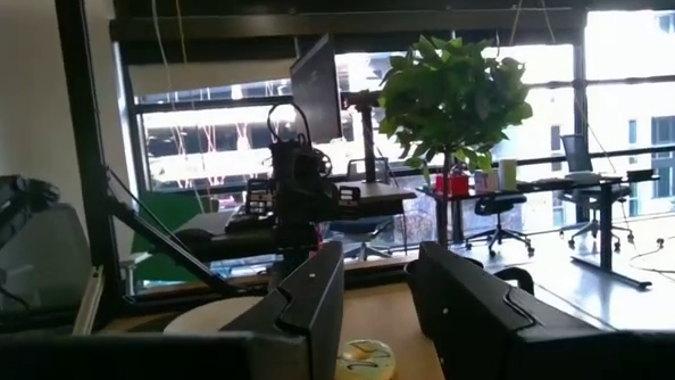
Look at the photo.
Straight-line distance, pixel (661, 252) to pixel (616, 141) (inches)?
Close to 50.3 in.

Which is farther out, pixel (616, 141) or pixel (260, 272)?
Pixel (616, 141), I'd say.

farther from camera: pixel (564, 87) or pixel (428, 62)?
Pixel (564, 87) is deeper.

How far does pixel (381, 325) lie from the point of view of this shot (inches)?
Close to 23.4 in.

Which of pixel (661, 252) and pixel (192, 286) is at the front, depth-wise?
Going with pixel (192, 286).

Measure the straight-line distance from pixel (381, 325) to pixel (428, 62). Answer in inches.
I get 16.0 in.

